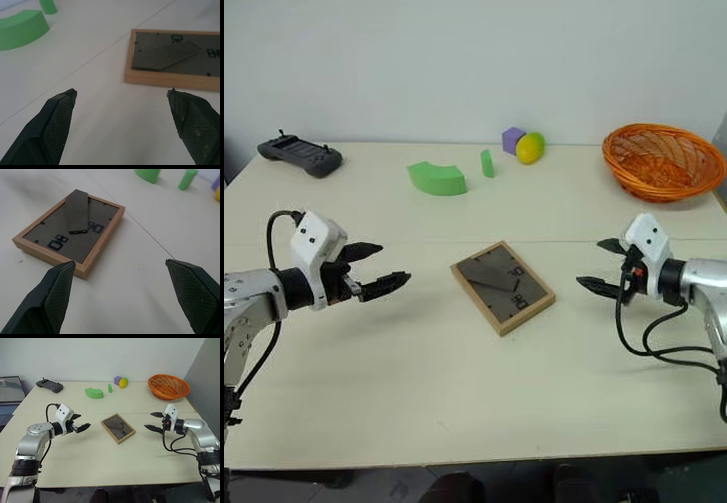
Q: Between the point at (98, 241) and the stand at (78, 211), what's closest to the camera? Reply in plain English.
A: The point at (98, 241) is closest.
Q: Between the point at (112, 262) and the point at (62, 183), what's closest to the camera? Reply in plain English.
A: The point at (112, 262) is closest.
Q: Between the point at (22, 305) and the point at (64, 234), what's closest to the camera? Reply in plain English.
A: The point at (22, 305) is closest.
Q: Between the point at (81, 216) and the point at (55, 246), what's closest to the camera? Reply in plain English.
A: The point at (55, 246) is closest.
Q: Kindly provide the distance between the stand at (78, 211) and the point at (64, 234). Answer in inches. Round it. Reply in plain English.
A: The distance is about 2 inches.
